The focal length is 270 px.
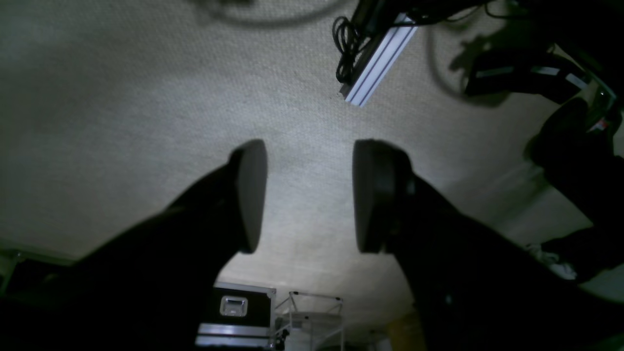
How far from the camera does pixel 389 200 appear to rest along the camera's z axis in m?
0.082

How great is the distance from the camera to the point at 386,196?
82 mm

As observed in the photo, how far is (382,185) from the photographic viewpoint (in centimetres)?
8.2

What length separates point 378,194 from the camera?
3.25 inches
